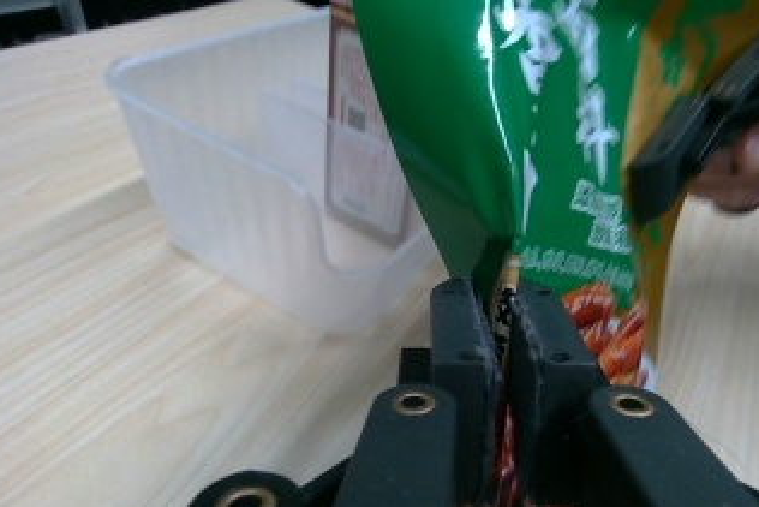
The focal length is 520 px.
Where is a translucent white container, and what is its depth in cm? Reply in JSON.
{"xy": [222, 97], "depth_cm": 28.1}
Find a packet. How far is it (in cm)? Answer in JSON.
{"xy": [503, 92], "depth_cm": 11.2}
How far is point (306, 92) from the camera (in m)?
0.34
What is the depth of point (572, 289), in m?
0.14
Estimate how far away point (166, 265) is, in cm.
27.0
